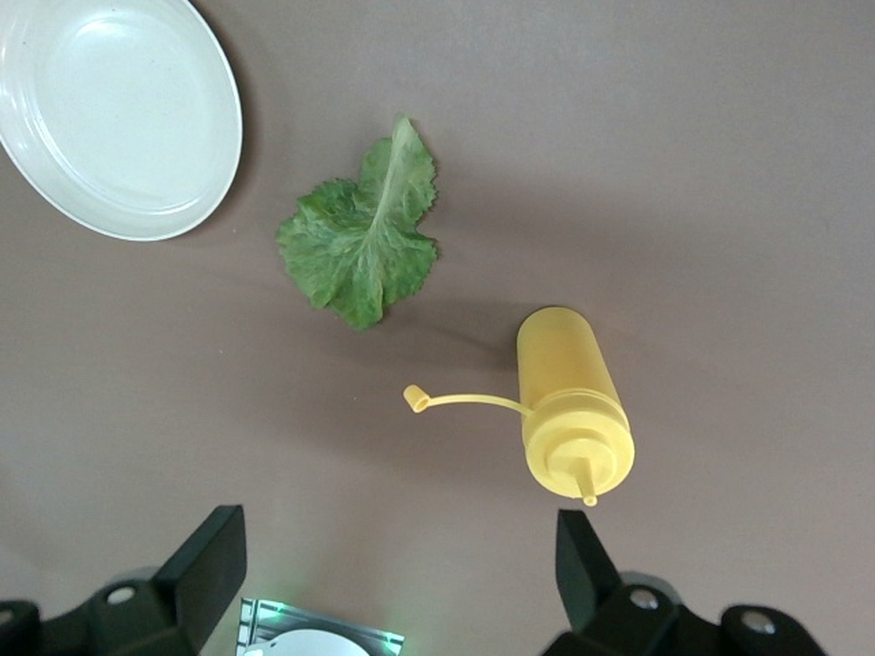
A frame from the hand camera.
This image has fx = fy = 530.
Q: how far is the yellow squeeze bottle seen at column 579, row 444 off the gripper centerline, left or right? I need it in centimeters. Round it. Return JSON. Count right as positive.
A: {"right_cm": 8}
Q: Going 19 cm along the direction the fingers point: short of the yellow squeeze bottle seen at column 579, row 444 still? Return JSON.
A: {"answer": false}
